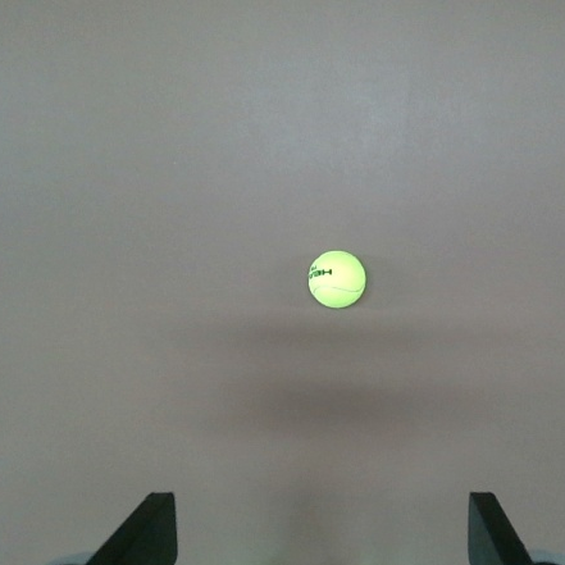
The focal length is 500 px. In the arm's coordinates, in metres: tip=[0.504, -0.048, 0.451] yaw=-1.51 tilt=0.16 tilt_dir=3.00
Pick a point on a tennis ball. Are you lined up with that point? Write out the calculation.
Tennis ball: at (335, 274)
Spot straight below the gripper: (356, 281)
Gap right in the picture ≈ -0.023 m
Gap up in the picture ≈ 0.009 m
Picture right, in the arm's axes = (cos(yaw), sin(yaw)) = (cos(-1.51), sin(-1.51)) = (0.061, -0.998)
Picture up, in the arm's axes = (-sin(yaw), cos(yaw)) = (0.998, 0.061)
Move = gap right × picture right + gap up × picture up = -0.023 × (0.061, -0.998) + 0.009 × (0.998, 0.061) = (0.008, 0.024) m
Goal = tip + move = (0.504, -0.048) + (0.008, 0.024) = (0.512, -0.024) m
Length of the move = √(0.008² + 0.024²) = 0.025 m
Lined up (within 0.02 m)? 0.025 ≥ 0.02, so no
